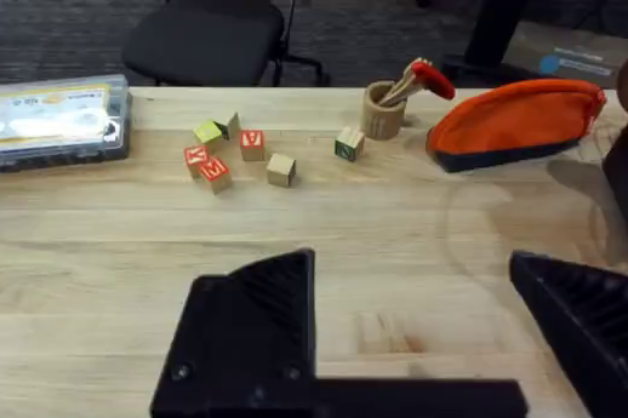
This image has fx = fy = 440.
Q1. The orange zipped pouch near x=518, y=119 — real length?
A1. It's about 23.1 cm long.

